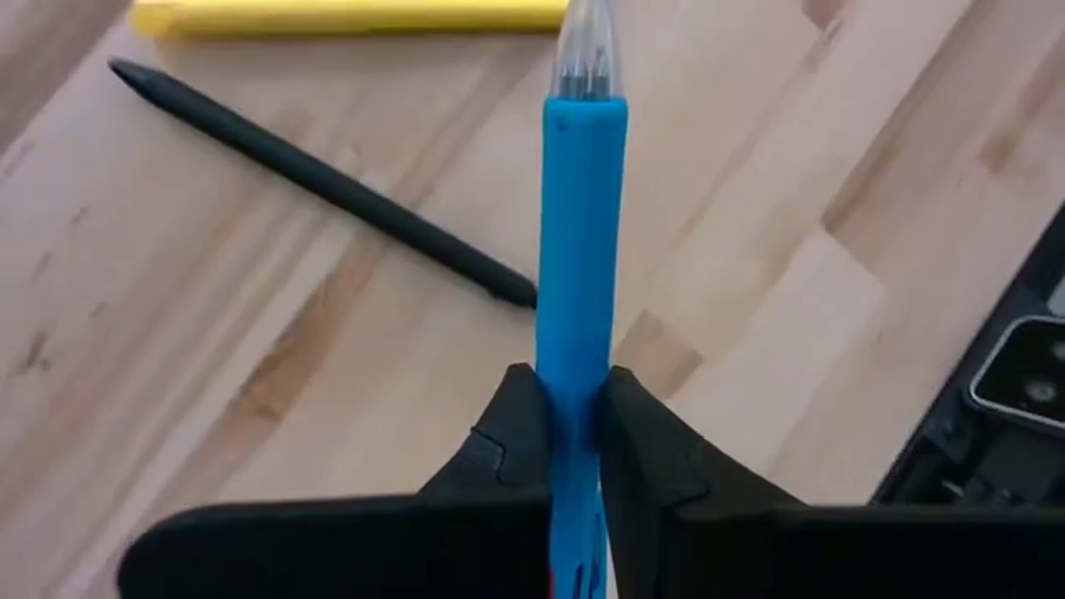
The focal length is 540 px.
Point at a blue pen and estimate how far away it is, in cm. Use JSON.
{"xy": [586, 108], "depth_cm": 8.0}
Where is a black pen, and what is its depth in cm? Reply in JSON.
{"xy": [172, 97], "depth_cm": 15.1}
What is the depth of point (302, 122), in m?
0.164
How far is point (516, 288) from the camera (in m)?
0.179
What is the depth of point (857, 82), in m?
0.211
